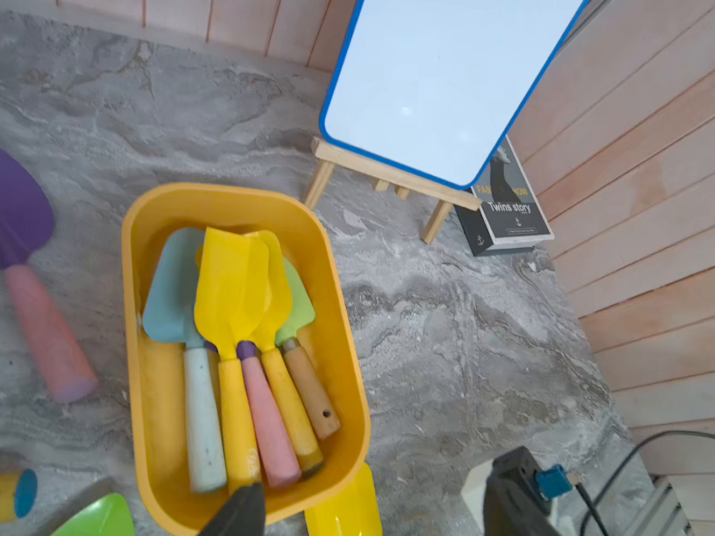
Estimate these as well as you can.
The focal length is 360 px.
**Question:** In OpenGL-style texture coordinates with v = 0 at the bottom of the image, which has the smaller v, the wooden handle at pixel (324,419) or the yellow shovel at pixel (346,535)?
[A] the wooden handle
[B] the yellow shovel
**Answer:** B

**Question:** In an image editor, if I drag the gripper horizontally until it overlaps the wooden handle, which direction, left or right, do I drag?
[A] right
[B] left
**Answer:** B

